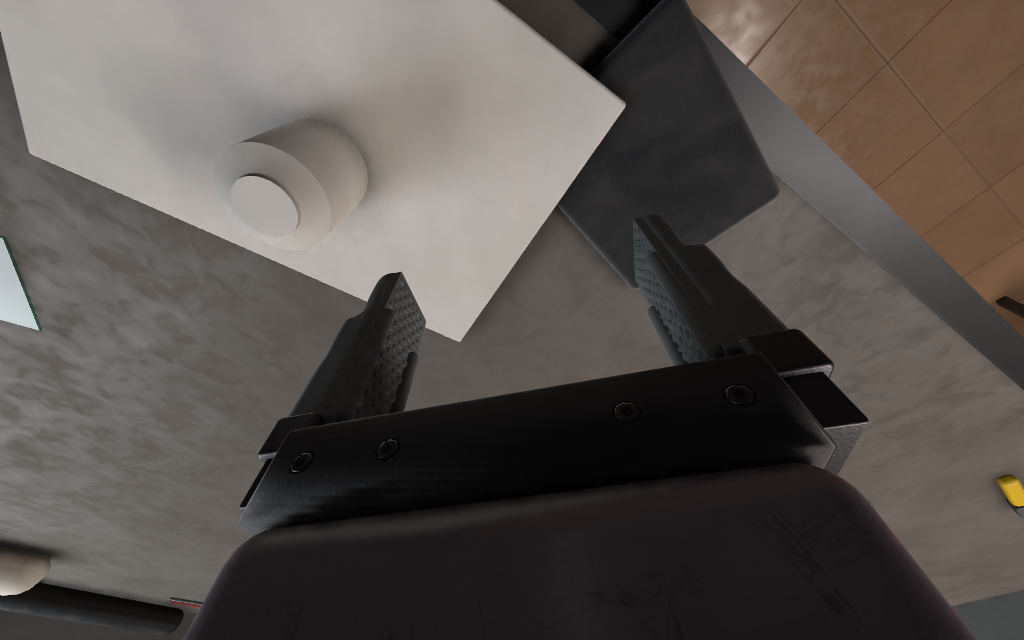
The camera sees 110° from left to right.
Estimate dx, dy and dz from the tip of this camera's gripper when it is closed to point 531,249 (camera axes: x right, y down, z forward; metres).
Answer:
(0.018, -0.056, 0.233)

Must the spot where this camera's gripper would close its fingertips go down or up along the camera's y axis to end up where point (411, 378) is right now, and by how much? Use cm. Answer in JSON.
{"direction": "down", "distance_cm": 4.1}

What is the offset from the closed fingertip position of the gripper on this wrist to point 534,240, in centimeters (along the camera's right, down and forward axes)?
(2.1, -6.5, 22.6)

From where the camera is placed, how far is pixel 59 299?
16.69 inches

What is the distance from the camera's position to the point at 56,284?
1.349ft

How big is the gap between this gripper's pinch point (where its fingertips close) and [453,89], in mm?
207

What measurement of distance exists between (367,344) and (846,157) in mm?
1469

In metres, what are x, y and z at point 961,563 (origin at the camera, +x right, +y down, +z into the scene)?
(1.158, 0.627, 0.925)

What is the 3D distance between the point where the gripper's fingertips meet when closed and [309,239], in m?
0.194

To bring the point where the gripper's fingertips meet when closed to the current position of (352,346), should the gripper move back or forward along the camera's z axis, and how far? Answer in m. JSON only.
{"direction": "back", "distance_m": 0.039}

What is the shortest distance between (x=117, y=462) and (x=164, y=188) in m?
0.614

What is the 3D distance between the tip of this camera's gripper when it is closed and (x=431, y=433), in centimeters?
9.7

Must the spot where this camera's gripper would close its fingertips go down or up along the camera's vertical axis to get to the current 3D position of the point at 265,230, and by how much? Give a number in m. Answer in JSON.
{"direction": "up", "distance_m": 0.043}

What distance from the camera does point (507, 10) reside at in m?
0.247

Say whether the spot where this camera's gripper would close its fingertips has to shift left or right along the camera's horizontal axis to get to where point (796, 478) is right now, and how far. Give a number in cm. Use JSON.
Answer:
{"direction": "right", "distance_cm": 3.3}

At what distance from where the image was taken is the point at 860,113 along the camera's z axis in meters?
0.981

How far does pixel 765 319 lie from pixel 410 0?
11.82 inches

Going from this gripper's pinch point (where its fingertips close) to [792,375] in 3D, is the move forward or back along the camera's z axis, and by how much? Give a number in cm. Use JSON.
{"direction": "back", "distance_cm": 8.3}

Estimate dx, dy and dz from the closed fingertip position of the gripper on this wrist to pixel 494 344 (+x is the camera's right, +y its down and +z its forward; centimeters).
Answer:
(-2.6, 5.1, 31.5)

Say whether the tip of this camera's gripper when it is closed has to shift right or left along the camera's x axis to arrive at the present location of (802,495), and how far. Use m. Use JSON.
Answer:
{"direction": "right", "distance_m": 0.032}
